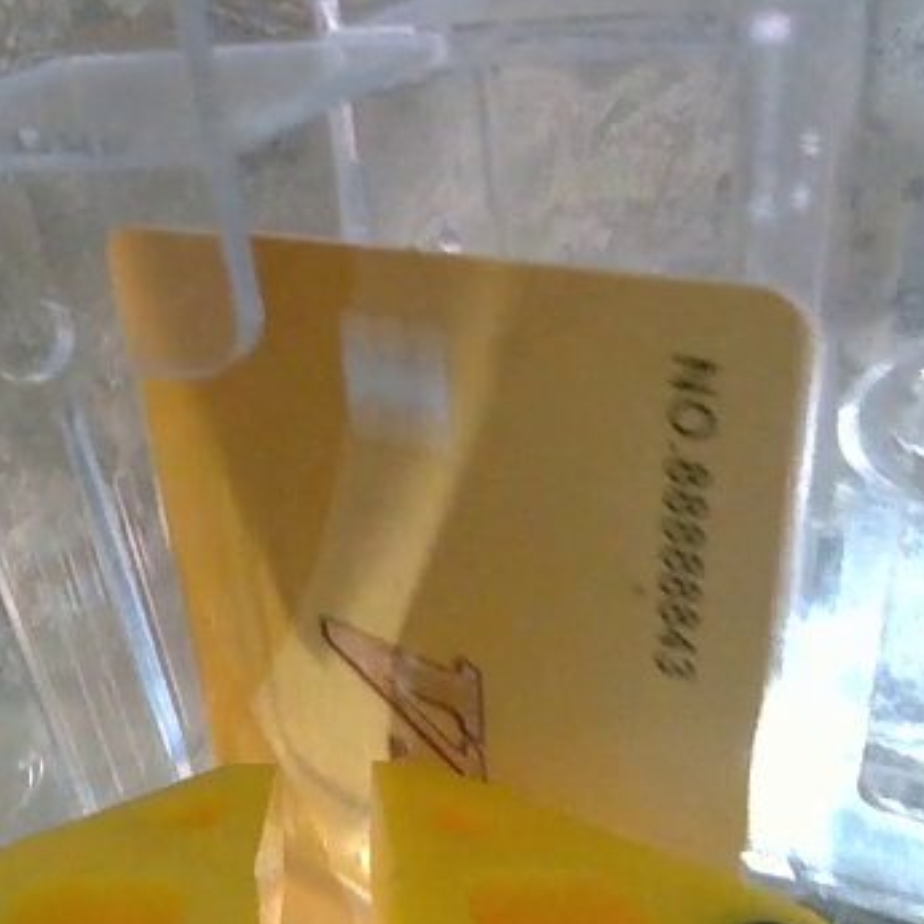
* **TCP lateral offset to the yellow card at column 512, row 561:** 1.3 centimeters right
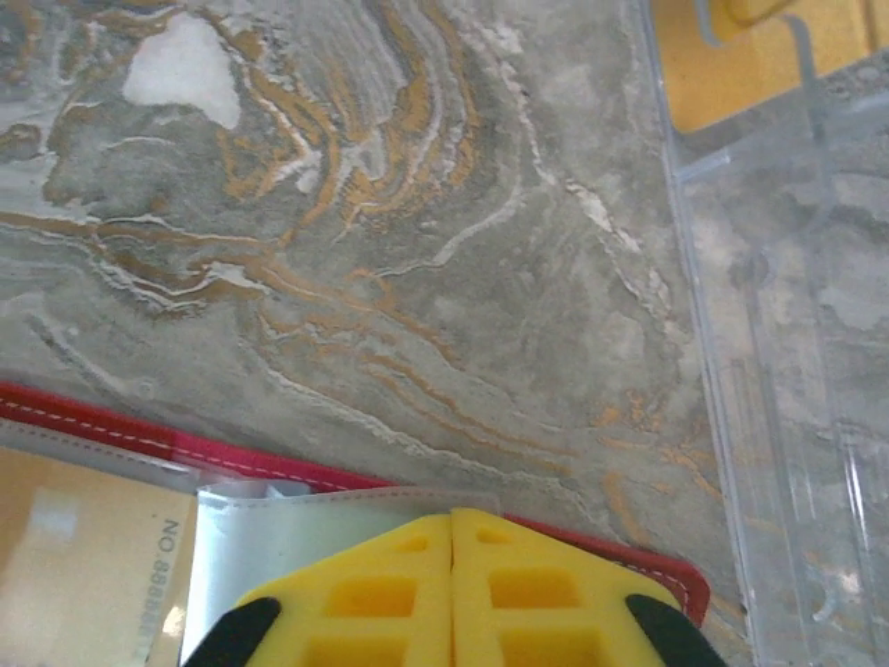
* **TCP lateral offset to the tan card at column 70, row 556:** 6.6 centimeters left
